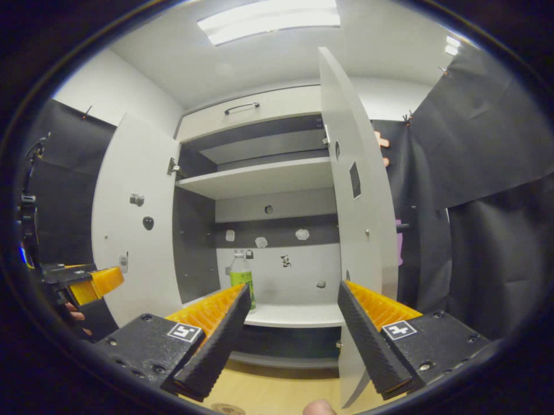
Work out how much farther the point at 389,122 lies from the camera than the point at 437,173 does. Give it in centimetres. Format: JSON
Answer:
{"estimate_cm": 25}
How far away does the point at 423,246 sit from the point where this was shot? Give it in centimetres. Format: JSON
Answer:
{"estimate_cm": 73}
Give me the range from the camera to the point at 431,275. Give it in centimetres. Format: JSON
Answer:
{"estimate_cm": 67}
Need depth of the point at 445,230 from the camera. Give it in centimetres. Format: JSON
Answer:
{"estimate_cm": 68}
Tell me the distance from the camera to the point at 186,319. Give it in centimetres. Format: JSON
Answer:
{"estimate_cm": 8}
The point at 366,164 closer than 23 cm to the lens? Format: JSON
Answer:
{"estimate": true}
